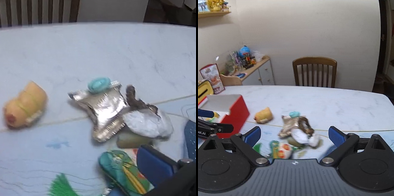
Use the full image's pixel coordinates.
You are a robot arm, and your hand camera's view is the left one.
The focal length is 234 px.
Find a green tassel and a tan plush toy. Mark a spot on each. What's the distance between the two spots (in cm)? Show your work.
Green tassel: at (68, 194), depth ≈ 29.6 cm
Tan plush toy: at (25, 109), depth ≈ 34.7 cm
Gap across the image ≈ 13.0 cm
Depth gap = 34.7 − 29.6 = 5.1 cm
Distance = √(gap across the image² + depth gap²) = √(13.0² + 5.1²) = 14.0 cm
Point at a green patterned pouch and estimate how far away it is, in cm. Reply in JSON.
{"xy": [122, 173], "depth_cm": 28.3}
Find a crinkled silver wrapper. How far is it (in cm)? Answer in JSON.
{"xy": [103, 109], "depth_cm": 36.2}
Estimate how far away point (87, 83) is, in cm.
45.0
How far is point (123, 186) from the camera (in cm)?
28.2
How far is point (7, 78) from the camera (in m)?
0.447
